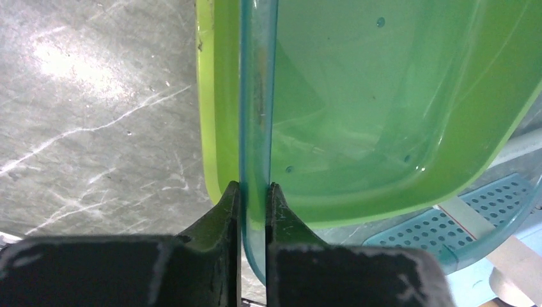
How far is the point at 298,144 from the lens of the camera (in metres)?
0.25

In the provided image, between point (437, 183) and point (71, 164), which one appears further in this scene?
point (437, 183)

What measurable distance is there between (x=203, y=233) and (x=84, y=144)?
7.71 inches

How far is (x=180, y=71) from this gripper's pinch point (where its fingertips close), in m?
0.12

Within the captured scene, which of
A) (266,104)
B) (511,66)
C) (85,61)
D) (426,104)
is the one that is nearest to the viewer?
(266,104)

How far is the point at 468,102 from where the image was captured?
0.25 m

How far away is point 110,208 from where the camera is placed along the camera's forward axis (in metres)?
0.26

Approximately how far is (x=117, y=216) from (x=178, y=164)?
0.268 feet

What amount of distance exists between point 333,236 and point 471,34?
278 millimetres

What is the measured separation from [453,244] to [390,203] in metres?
0.19

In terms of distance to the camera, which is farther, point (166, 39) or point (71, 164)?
point (71, 164)

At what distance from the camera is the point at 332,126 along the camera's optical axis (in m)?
0.26

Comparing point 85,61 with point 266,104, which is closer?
point 266,104

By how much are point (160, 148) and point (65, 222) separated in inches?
4.54

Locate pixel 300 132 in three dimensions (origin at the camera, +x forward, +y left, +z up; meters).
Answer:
(0.249, -0.027, 0.020)

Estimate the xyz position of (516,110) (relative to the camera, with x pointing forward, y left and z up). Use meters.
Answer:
(0.220, -0.198, 0.036)

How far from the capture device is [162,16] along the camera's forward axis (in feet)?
0.63

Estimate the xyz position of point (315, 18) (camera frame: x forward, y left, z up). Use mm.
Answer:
(209, -34, 104)

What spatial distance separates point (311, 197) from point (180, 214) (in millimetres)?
137

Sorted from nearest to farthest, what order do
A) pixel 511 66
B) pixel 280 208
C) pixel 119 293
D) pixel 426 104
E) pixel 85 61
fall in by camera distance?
pixel 119 293, pixel 280 208, pixel 85 61, pixel 511 66, pixel 426 104

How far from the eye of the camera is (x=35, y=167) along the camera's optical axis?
0.721 ft

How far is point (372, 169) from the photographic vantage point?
0.917 ft

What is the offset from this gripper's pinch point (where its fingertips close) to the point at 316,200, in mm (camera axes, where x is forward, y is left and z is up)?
(113, -50, -25)

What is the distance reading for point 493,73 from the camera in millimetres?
231

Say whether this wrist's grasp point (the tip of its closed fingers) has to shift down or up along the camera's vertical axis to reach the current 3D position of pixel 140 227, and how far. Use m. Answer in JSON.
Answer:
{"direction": "down", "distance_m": 0.056}

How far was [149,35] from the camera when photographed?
0.20m

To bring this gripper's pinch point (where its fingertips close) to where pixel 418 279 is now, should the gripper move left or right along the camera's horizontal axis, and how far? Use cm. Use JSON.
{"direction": "right", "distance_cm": 2.3}
